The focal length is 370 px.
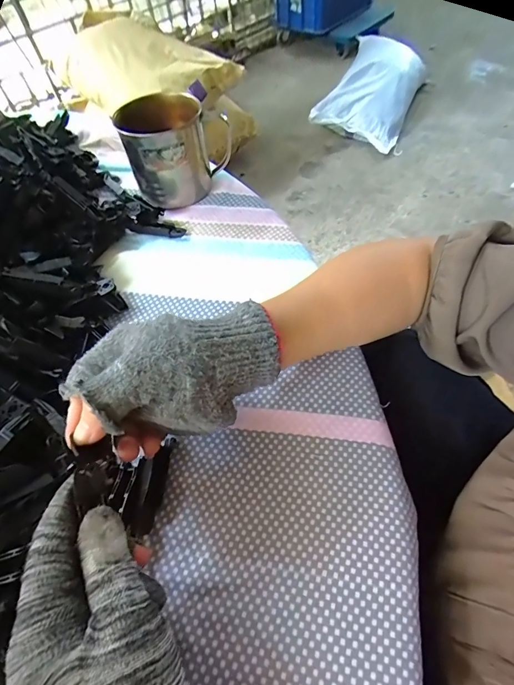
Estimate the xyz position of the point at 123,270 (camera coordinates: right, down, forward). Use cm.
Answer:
(-13.9, -7.5, 38.3)

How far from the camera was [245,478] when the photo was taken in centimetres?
26.1

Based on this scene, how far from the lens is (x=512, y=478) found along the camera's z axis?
23.8 centimetres

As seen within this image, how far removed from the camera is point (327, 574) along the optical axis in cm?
22.6

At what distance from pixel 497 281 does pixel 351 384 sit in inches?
4.82

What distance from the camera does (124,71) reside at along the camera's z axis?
1468 mm

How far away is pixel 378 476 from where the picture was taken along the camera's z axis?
0.255m

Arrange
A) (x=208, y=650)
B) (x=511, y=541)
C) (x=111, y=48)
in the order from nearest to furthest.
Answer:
(x=208, y=650) → (x=511, y=541) → (x=111, y=48)

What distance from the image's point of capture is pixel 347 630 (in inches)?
8.28

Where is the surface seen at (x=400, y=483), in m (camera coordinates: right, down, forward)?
(0.099, 0.097, 0.254)

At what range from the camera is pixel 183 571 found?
23.1cm

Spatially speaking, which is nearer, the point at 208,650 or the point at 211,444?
the point at 208,650

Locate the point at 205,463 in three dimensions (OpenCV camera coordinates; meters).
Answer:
(-0.038, 0.089, 0.268)

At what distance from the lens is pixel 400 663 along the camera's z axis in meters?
0.201

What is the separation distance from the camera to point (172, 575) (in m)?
0.229

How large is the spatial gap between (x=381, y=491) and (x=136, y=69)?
5.807 ft

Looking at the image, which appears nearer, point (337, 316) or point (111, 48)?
point (337, 316)

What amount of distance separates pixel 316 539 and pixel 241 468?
6.7 centimetres

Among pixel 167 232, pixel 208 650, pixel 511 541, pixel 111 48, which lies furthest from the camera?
pixel 111 48

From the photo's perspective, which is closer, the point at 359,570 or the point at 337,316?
the point at 359,570

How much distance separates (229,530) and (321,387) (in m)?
0.124

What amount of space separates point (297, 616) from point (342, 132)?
223.2 cm

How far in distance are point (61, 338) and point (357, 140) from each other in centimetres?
206.5
